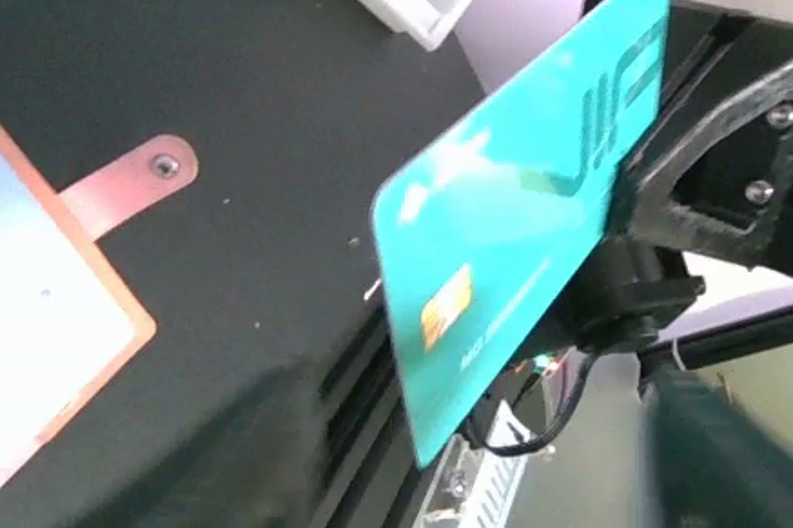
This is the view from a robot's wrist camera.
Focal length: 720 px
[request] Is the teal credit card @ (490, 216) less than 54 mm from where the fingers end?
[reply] yep
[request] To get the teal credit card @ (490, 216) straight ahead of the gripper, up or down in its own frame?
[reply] up
